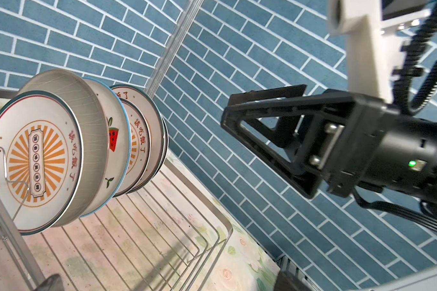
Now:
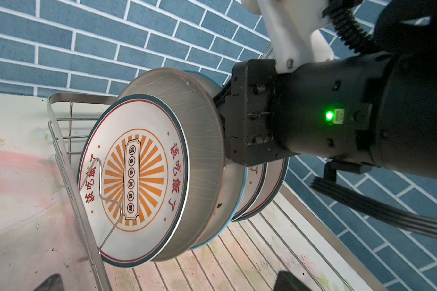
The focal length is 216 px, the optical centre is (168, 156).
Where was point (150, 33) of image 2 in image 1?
[49, 30]
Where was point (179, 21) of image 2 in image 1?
[79, 22]
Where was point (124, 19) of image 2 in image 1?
[19, 14]
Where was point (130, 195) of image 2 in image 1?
[37, 176]
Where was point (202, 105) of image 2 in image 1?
[91, 101]
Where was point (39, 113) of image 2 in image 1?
out of view
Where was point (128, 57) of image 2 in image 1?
[27, 51]
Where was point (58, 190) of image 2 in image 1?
out of view
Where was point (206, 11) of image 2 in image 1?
[105, 16]
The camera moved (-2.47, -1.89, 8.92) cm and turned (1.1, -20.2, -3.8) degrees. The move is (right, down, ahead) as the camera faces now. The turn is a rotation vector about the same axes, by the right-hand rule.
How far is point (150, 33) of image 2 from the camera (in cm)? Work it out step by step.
Match in image 1: (49, 30)
Lens distortion: small, but non-square pixels can throw off triangulation
Depth by eye ≈ 49.0 cm
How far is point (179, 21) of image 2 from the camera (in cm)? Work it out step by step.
Match in image 1: (79, 22)
Lens distortion: small, but non-square pixels can throw off triangulation
Depth by eye ≈ 50.2 cm
